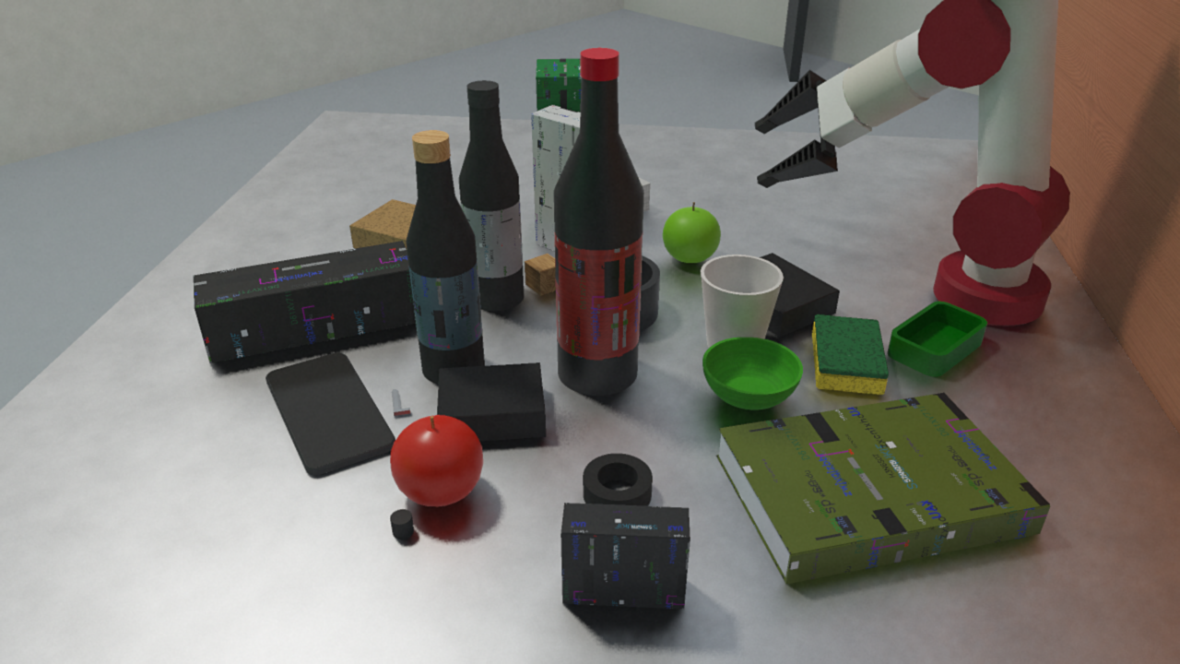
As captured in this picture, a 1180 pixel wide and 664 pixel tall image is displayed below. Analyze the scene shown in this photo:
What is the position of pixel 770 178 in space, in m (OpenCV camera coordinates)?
(0.208, -0.177, 1.042)

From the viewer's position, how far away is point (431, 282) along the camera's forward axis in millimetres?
780

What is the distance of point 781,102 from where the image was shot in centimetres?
105.3

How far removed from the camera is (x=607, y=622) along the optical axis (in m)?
0.61

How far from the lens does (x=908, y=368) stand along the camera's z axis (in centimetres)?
86.4

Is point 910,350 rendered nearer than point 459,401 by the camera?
No

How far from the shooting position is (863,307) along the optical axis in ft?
3.14

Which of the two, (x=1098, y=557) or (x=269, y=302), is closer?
(x=1098, y=557)

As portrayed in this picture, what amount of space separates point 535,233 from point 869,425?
503 millimetres

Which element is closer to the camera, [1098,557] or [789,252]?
[1098,557]

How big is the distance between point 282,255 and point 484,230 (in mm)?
296

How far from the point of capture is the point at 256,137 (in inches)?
129.93

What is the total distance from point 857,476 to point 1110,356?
366mm

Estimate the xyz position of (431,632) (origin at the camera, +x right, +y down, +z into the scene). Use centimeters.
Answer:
(-10.6, 20.2, 60.8)

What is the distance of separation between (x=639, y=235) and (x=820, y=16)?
146.17 inches

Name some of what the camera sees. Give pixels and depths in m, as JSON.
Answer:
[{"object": "box", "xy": [495, 399], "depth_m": 0.775}, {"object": "bottle", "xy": [492, 201], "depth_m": 0.882}]

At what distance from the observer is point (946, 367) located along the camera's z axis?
2.802ft

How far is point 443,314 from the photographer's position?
0.80 m
